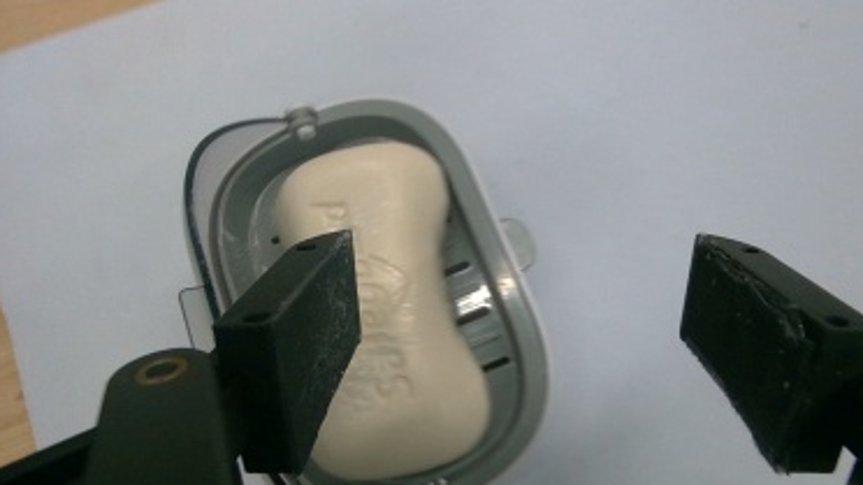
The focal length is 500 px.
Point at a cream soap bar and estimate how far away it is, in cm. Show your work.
Pixel: (409, 288)
Endpoints: (356, 147), (408, 473)
Span in the image = sqrt((408 - 356)**2 + (473 - 147)**2) = 330 px
Real span ~ 9.0 cm
Distance = focal length * real span / span in the image = 500 * 9.0 / 330 = 13.6 cm
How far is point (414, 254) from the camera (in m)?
0.133
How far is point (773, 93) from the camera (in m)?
0.226
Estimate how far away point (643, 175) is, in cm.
21.1
